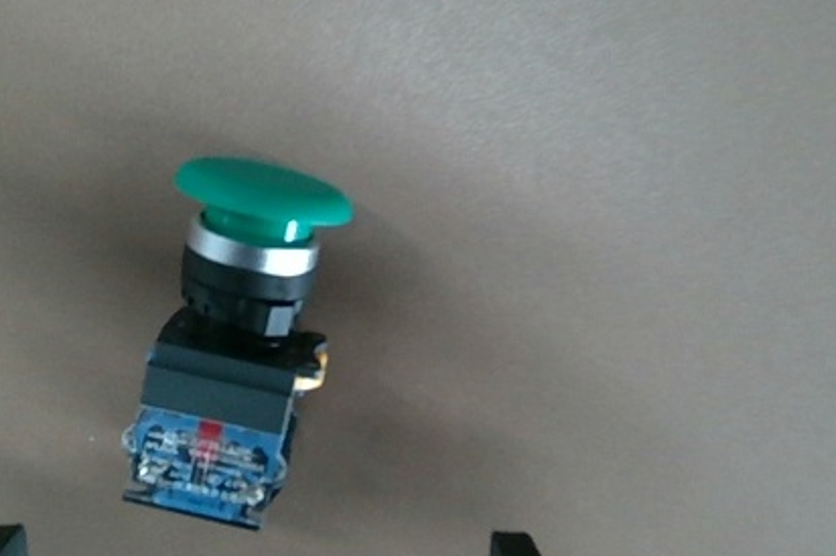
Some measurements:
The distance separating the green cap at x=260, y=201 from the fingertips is 7.3 cm.
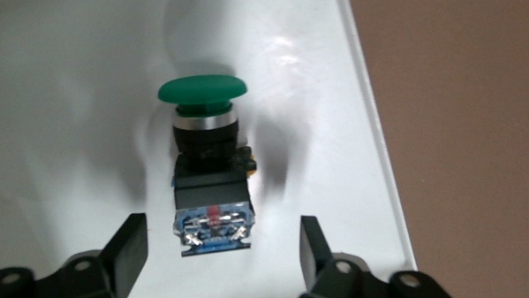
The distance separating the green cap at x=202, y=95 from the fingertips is 6.5 cm.
